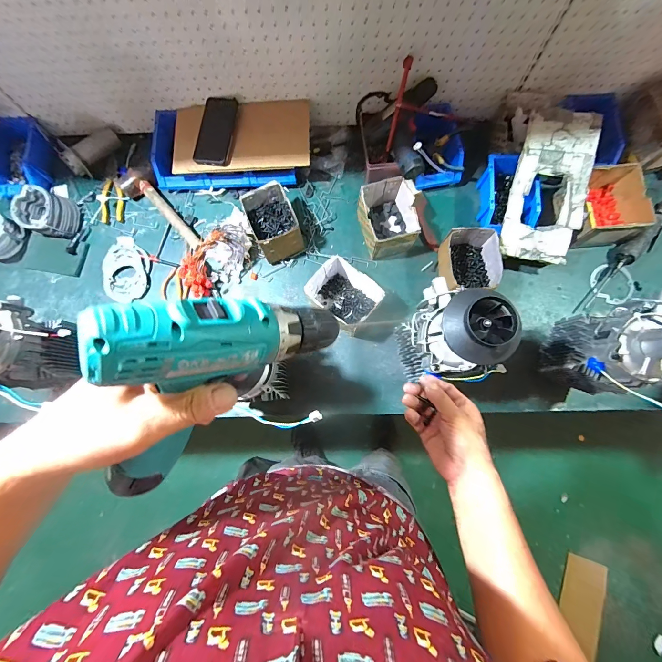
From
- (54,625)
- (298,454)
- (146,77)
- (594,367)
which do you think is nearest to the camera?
(54,625)

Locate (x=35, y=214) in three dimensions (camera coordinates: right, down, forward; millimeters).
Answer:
(-718, -282, 784)

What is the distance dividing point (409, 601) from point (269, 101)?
3.055 ft

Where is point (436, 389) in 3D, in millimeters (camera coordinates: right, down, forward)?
(147, 82, 449)

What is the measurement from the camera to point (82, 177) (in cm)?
83.9

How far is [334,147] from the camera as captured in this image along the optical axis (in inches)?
33.30

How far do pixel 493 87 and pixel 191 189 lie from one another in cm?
76.1

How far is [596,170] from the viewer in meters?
0.721

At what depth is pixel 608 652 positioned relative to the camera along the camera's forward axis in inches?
48.61

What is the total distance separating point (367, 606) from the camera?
0.207 meters

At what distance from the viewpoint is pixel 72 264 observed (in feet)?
2.618

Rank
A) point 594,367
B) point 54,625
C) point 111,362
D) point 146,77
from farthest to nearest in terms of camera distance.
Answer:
point 146,77 > point 594,367 > point 54,625 > point 111,362

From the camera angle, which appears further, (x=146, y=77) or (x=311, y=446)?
(x=311, y=446)

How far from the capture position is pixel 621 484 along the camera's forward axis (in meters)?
1.272

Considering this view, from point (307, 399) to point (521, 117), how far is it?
83.9cm

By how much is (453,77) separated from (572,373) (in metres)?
0.684

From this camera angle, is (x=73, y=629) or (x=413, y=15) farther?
(x=413, y=15)

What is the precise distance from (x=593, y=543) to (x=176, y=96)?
2058 mm

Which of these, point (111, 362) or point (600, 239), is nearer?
point (111, 362)

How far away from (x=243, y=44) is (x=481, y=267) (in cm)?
68.9

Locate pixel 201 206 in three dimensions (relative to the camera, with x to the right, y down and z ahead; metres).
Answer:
(-0.332, -0.319, 0.828)

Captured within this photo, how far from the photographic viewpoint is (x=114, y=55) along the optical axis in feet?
2.219

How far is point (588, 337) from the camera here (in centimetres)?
58.7
